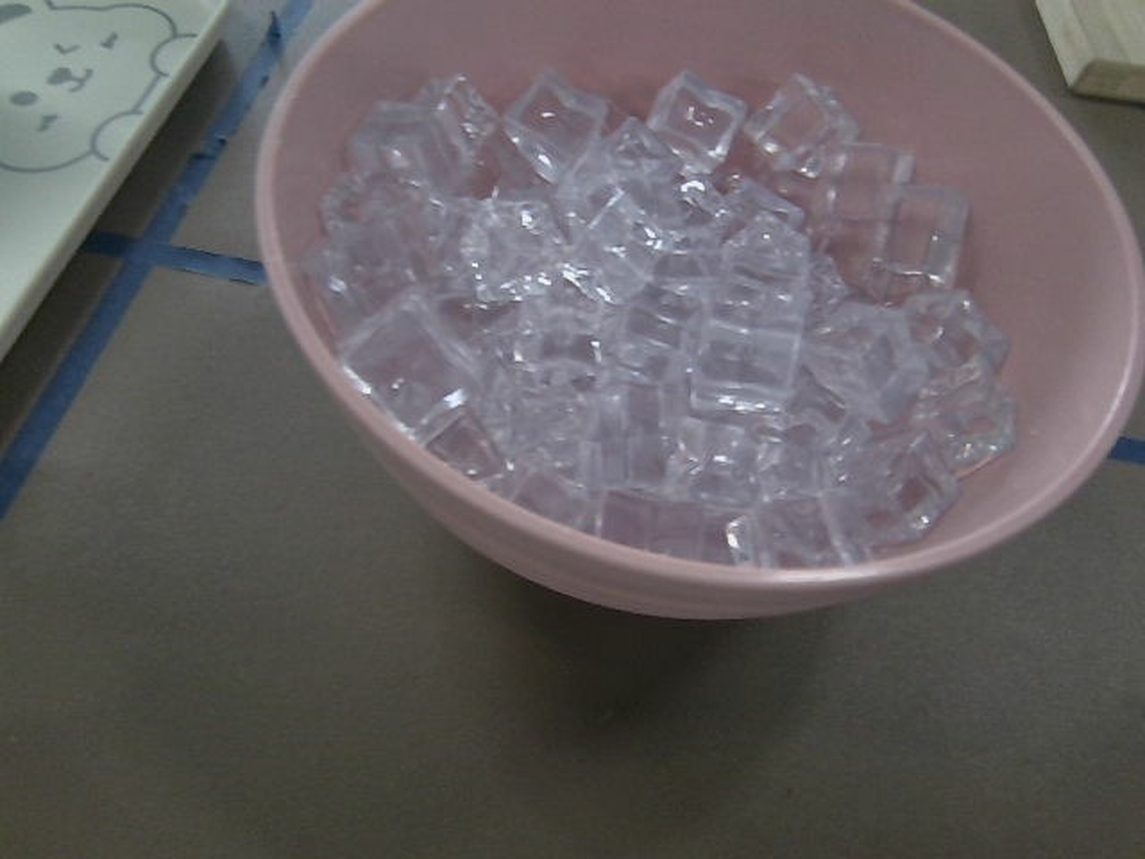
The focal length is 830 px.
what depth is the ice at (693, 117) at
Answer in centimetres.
I'd estimate 25.6 centimetres.
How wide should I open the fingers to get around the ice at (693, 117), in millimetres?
Maybe 27 millimetres.
